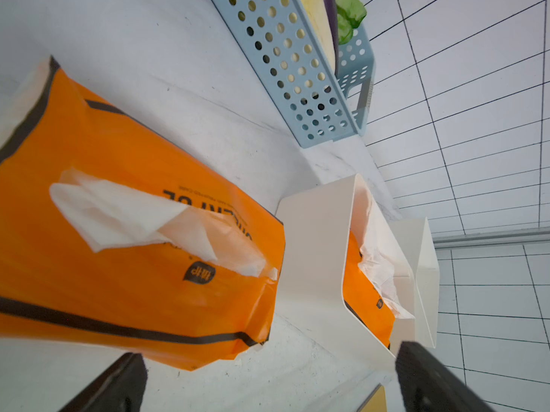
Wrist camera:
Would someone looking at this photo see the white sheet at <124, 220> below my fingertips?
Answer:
no
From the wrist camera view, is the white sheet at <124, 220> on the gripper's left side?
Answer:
yes
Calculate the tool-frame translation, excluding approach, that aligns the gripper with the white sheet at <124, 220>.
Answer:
left: 4.7 cm, up: 4.6 cm
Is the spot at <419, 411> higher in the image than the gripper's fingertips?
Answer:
no
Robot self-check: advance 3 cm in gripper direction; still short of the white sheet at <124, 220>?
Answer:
no
